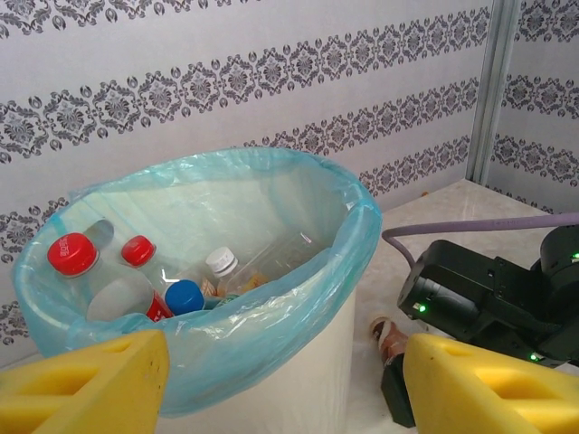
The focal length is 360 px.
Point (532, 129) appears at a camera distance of 75.5 cm.
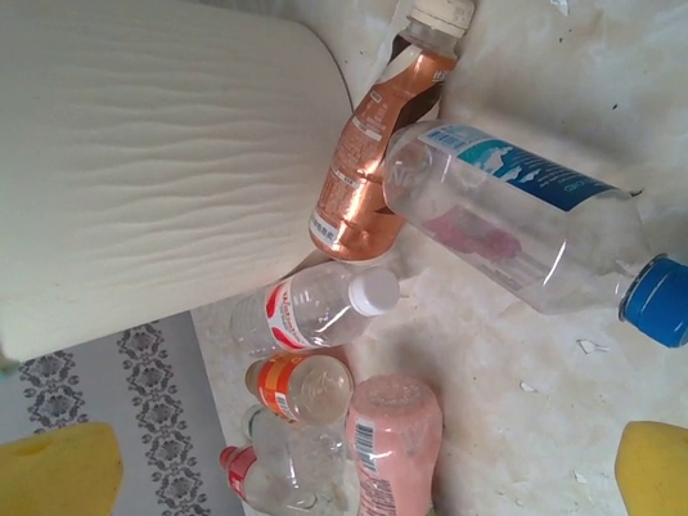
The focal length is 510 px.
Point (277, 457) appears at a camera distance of 47.6 cm.
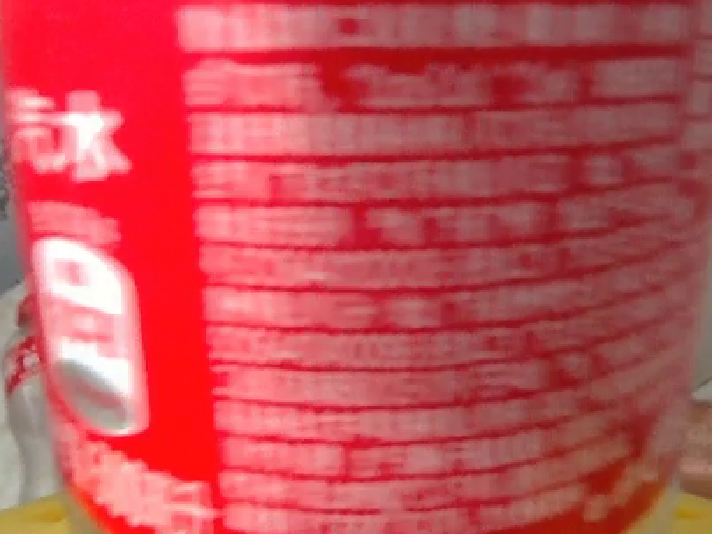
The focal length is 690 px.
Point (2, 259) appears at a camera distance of 72.7 cm.
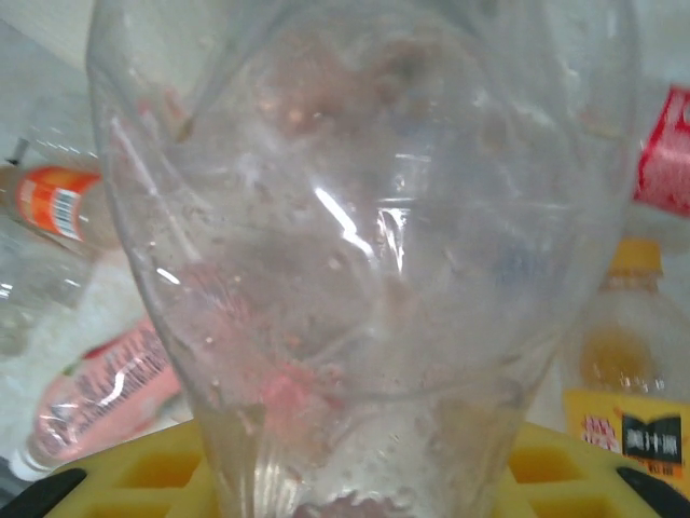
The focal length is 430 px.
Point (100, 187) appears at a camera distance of 32.1 cm.
